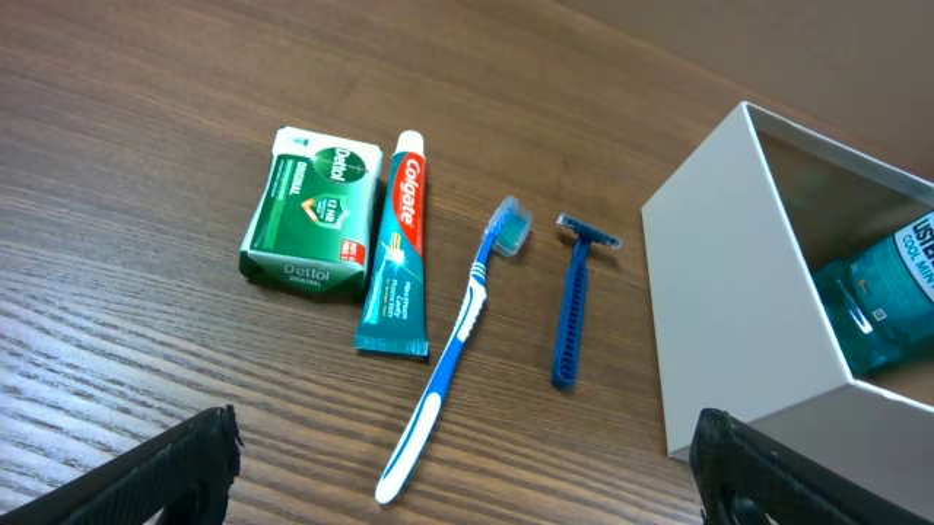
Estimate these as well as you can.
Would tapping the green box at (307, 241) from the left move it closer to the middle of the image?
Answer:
yes
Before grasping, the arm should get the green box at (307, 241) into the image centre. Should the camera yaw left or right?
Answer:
left
